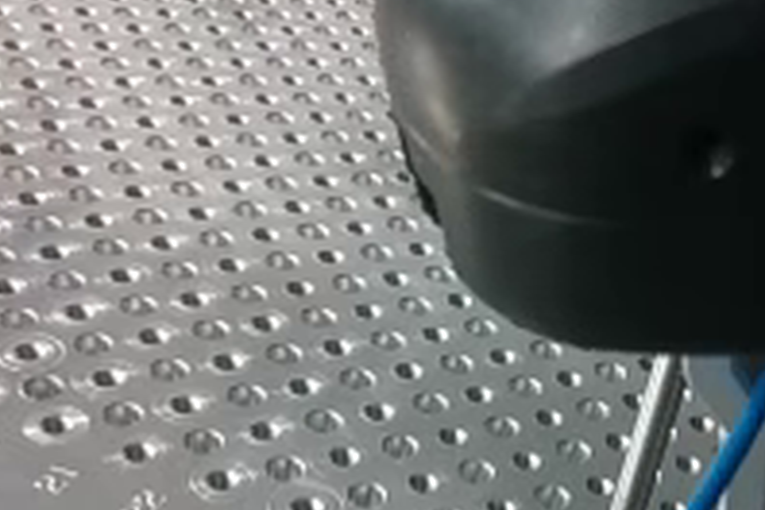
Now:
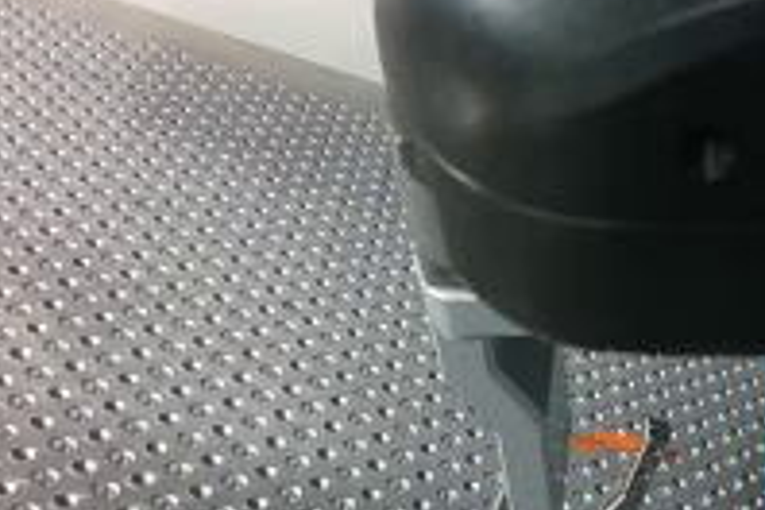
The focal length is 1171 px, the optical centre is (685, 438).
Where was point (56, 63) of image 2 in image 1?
out of view
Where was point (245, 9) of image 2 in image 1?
out of view
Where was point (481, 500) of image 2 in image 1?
out of view
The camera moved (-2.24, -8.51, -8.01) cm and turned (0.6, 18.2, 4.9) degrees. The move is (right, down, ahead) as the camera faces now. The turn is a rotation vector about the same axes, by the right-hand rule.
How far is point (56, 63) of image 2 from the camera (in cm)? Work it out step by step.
Match in image 1: out of view, so can't triangulate
Depth ≈ 68.3 cm
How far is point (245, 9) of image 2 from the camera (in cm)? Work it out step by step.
Match in image 1: out of view, so can't triangulate
Depth ≈ 84.0 cm
